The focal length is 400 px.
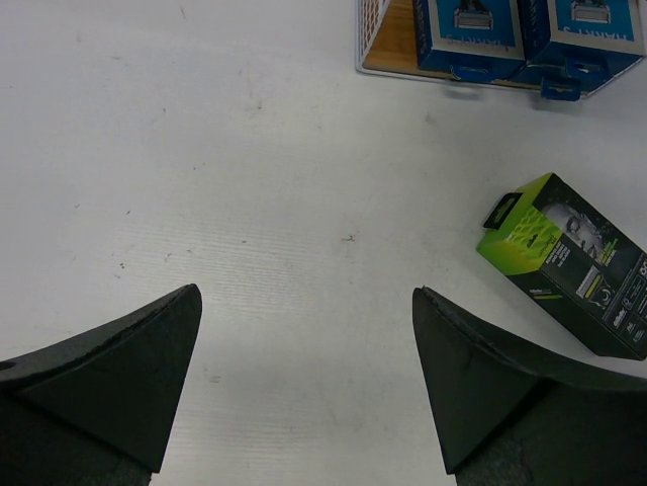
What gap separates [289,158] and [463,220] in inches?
7.88

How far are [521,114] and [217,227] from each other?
0.38m

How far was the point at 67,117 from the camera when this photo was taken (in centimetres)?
38.4

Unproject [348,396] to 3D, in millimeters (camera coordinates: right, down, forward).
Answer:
(26, 143, 381)

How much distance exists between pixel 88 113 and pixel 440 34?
1.205 feet

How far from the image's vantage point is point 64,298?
0.35 meters

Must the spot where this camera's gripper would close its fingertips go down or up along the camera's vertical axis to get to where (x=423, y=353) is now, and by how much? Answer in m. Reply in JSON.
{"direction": "down", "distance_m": 0.019}

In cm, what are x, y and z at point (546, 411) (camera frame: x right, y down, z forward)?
(3.5, 2.6, 6.2)

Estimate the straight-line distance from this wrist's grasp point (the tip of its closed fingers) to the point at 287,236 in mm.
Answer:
253

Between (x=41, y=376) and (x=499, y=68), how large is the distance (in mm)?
500

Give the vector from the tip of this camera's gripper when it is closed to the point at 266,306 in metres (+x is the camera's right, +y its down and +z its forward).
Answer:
(-0.048, 0.039, 0.234)

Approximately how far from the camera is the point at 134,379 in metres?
0.10

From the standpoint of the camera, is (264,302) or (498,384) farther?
(264,302)

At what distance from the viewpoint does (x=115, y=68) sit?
1.314 feet

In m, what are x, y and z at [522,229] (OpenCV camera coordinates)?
(0.194, -0.017, 0.383)

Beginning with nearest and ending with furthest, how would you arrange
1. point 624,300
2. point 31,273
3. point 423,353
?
point 423,353
point 31,273
point 624,300

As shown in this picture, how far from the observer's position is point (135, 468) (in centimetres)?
9.8

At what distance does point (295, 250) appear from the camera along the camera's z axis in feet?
1.31

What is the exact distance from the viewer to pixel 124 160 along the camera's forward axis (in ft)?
1.26

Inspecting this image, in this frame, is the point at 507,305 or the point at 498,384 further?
the point at 507,305

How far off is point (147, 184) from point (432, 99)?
32.4cm

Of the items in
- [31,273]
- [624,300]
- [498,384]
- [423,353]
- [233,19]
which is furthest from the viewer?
[233,19]

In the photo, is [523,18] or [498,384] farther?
[523,18]

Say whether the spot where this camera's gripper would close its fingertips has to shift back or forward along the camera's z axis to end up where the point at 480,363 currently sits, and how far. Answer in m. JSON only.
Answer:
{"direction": "back", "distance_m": 0.063}

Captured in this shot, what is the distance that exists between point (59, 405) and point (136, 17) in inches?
18.18

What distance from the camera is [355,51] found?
450mm

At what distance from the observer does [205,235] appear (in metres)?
0.39
